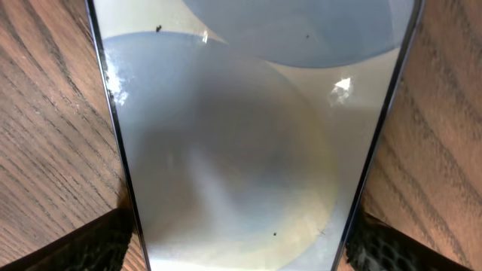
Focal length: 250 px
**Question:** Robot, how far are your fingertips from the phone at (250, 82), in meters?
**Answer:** 0.056

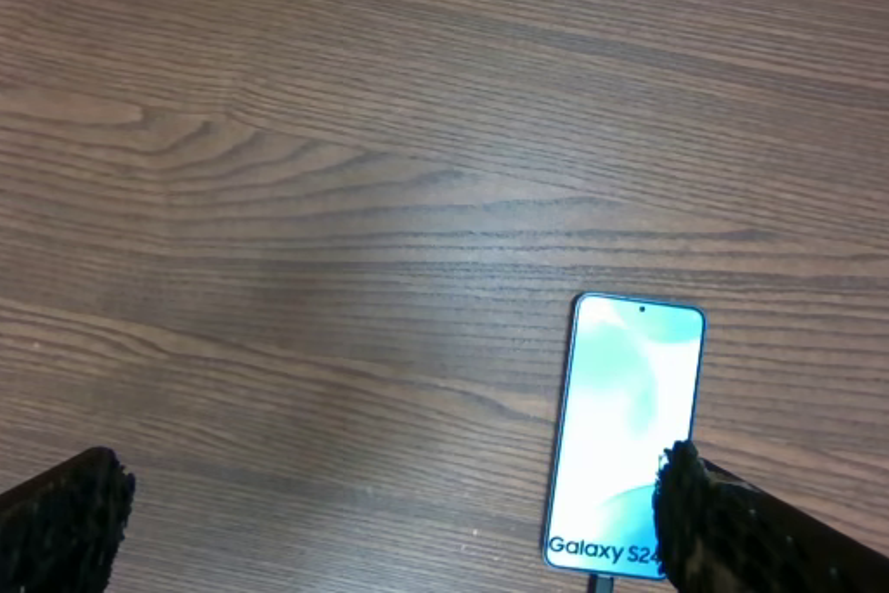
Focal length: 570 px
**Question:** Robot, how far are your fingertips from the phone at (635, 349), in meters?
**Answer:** 0.261

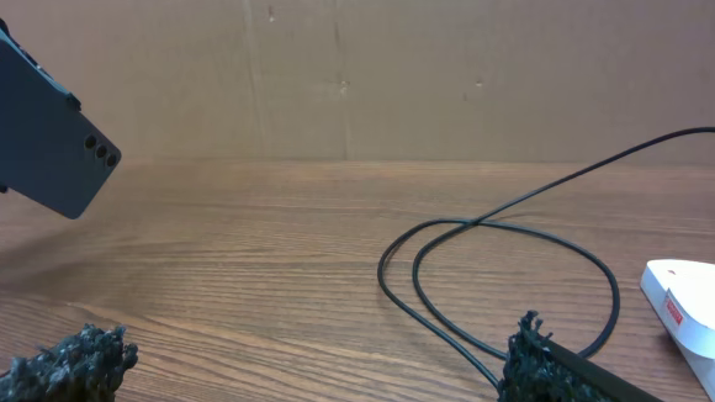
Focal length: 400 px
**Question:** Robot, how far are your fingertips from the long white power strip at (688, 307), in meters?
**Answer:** 0.287

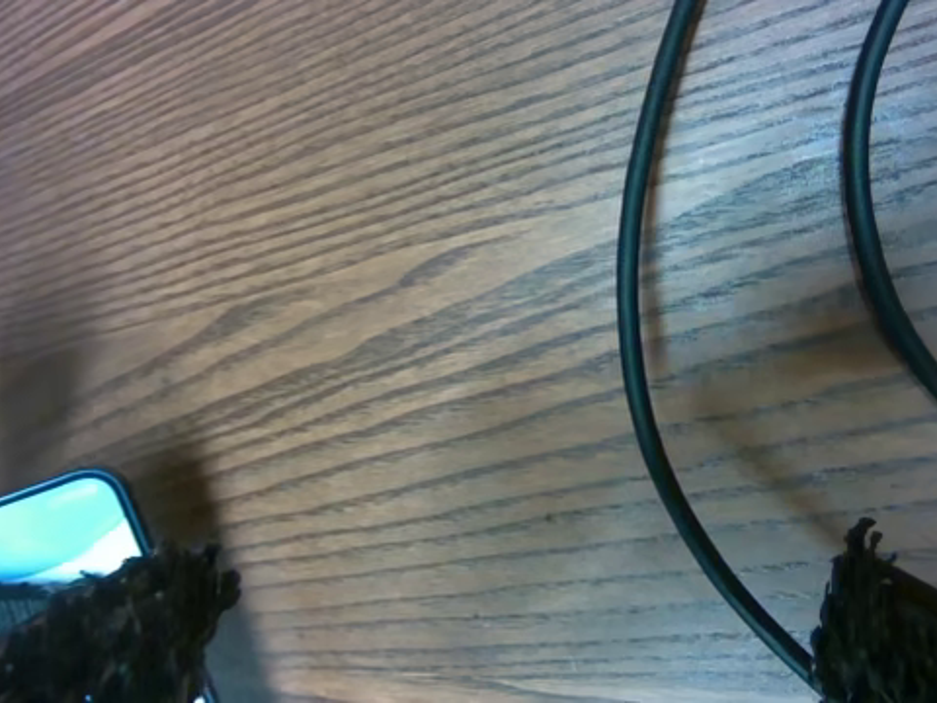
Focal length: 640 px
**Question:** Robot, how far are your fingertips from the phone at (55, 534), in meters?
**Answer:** 0.160

